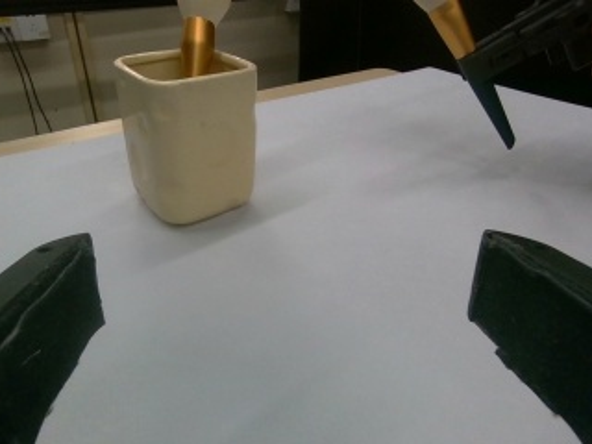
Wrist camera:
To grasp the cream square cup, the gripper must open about 0.092 m.
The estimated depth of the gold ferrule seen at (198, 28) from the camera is 0.286 m.
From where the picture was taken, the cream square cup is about 0.250 m away.
